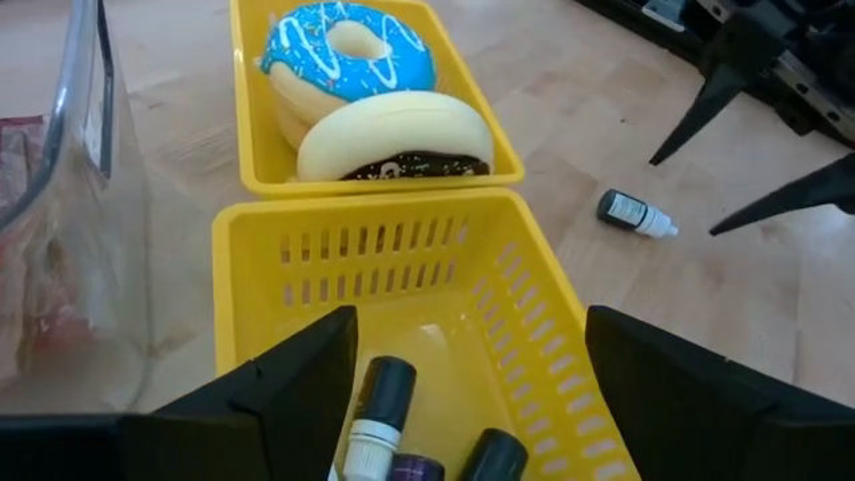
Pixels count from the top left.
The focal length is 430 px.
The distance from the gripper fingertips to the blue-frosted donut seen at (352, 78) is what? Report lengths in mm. ~128 mm
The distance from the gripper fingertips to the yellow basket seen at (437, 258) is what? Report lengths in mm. ~78 mm
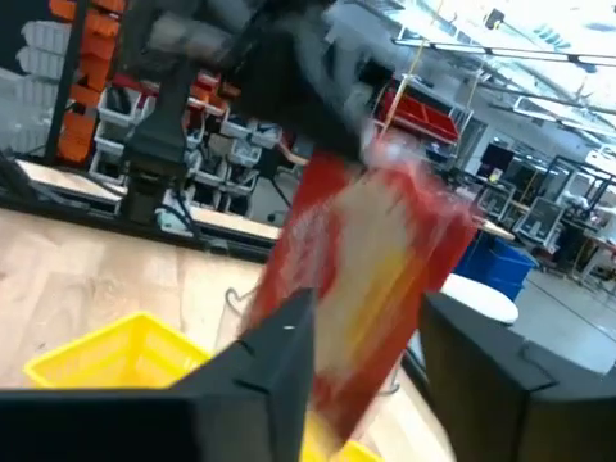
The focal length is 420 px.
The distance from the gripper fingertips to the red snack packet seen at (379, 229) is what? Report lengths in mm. ~80 mm
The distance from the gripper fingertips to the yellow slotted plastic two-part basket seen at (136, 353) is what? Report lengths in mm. ~324 mm
